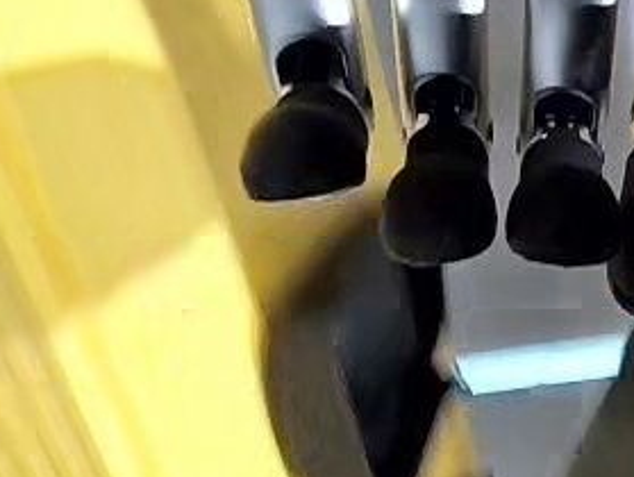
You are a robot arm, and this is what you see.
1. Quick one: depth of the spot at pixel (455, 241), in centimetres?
12.6 cm
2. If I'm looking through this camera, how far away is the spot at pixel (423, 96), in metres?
0.142 m
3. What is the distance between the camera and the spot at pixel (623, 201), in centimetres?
12.5 cm
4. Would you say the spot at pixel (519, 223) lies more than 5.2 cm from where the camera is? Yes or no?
yes
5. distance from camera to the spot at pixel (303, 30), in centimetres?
12.8 cm
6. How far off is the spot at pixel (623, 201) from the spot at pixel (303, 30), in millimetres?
66 mm
